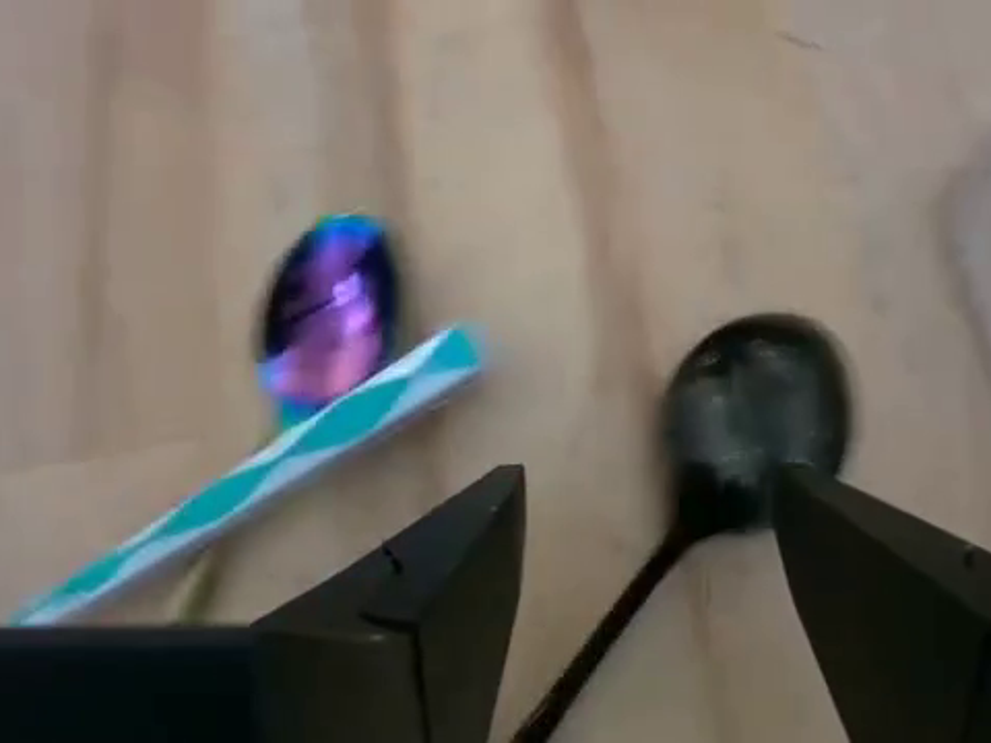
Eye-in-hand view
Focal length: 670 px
Input: Determine whether the gripper is lined up with the purple spoon at (x=329, y=310) to a tolerance of 3.3 cm. Return a boolean.
Output: false
Input: Quick check: fingertips to the black spoon at (x=748, y=422), along the approach axis, how far (centimeters)? Just the number.
Output: 3.1
Input: From the fingertips, how far forward (along the gripper axis) is the purple spoon at (x=329, y=310) (centimeters)? Just the number.
Output: 3.4
Input: pointing line of jaws within 1 cm of the black spoon at (x=748, y=422)
Return a boolean.
Output: false
